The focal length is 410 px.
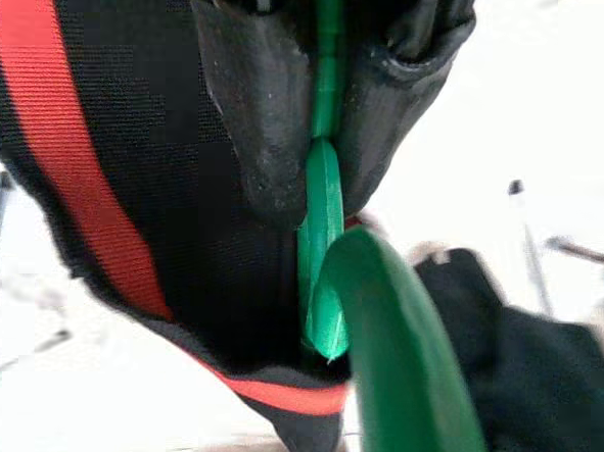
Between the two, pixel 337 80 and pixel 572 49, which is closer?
pixel 337 80

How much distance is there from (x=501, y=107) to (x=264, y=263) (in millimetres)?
920

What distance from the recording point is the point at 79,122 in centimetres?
9.0

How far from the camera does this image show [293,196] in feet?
0.239

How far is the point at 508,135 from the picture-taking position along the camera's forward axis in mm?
903

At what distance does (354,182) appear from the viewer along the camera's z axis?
0.071 metres

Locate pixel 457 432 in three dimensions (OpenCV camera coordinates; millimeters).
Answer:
(13, 17, 33)

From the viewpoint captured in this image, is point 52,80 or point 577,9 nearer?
point 52,80

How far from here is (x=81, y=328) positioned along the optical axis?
3.414ft

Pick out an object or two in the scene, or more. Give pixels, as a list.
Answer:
- green hanger [378, 317]

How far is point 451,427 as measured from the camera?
0.033 metres

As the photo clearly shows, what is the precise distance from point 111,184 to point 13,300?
3.638ft

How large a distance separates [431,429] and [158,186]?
0.081m

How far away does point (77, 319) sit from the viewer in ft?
3.351

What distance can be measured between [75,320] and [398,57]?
45.97 inches

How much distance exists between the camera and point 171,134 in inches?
3.82

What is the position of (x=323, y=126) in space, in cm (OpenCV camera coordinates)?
(0.3, -1.5, 6.2)

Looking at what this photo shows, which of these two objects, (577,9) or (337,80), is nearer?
(337,80)
